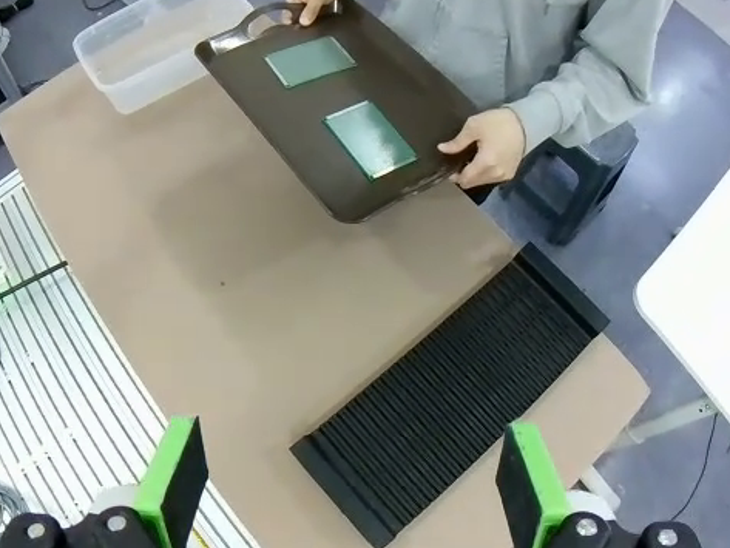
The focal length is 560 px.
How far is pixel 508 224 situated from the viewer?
1911 mm

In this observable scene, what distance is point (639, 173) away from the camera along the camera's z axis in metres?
2.058

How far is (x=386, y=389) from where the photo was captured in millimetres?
753

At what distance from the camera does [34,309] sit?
91.2 cm

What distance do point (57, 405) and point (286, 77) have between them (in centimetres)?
67.3

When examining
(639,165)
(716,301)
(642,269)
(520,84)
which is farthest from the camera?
(639,165)

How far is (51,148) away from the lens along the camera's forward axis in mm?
906

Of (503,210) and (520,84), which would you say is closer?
(520,84)

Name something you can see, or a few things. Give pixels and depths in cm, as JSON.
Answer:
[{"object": "black slotted rack", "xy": [457, 391], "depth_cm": 75.8}]

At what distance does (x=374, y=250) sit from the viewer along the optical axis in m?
0.862

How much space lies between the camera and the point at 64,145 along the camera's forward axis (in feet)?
2.985

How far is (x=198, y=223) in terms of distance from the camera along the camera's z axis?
861mm

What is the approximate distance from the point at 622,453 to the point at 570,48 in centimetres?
136.2

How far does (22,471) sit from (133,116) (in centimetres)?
68.0

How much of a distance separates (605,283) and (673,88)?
1.224 meters

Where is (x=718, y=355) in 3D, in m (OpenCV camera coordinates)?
(0.619, 0.140, 0.823)

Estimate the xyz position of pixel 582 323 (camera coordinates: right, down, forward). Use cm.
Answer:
(33.4, 7.5, 80.3)

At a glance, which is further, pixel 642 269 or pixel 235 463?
pixel 642 269
